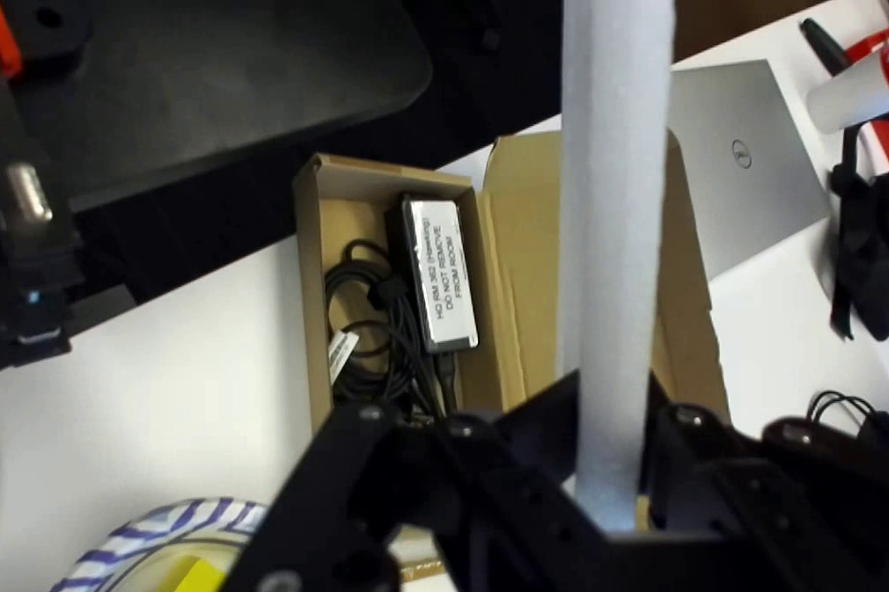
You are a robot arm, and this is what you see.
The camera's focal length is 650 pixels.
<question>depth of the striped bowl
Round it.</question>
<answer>about 12 inches</answer>
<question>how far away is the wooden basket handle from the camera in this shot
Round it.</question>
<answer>no wooden basket handle in view</answer>
